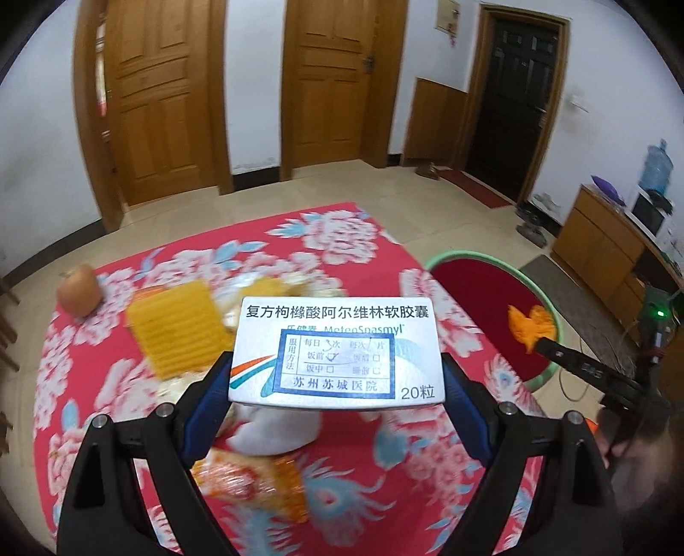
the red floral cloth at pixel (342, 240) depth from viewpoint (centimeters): 36.8
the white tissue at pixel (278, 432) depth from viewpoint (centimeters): 15.3
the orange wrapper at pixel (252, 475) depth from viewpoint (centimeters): 13.6
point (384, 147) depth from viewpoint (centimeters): 205.1
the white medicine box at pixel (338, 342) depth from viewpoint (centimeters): 10.5
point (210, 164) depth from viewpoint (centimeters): 159.7
